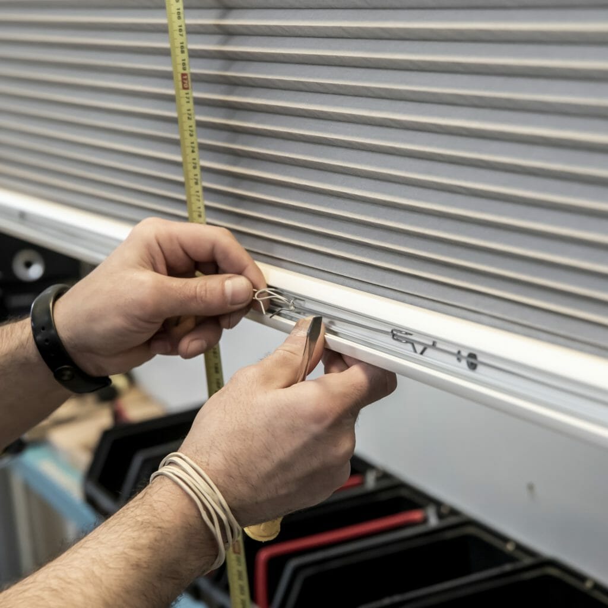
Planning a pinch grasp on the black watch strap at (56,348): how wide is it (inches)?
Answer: 0.6 inches
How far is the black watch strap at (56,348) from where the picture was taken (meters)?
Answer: 0.721 meters
